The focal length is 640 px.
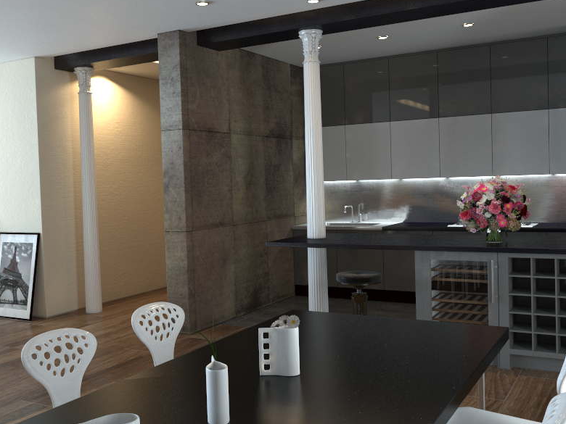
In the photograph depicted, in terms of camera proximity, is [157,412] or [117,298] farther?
[117,298]

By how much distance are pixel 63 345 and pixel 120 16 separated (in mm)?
3613

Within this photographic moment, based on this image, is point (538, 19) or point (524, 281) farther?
point (538, 19)

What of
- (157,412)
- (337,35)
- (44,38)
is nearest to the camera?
(157,412)

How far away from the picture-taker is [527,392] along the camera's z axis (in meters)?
4.46

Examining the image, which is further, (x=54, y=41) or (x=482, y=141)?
(x=482, y=141)

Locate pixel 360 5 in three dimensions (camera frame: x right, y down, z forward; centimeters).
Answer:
(67, -181, 564)

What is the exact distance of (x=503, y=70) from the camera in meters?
7.40

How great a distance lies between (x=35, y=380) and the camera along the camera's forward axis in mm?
4934

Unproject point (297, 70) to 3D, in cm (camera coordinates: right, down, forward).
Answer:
(19, -186, 847)

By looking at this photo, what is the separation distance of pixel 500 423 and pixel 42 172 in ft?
19.6

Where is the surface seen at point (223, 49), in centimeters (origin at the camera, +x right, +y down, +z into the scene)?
(-62, -171, 673)

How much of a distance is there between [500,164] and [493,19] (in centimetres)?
180

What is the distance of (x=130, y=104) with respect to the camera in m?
8.59

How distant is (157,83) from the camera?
9.11 meters

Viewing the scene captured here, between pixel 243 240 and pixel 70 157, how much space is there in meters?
2.36

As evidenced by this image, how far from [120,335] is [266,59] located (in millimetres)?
3644

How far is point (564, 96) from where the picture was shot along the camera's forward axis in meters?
7.12

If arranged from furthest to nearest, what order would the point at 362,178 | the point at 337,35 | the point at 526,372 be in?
the point at 362,178, the point at 337,35, the point at 526,372

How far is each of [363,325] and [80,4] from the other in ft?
11.9

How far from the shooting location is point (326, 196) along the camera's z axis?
8.91 meters

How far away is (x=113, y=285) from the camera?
829 cm

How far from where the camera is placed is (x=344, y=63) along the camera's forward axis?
8285 millimetres
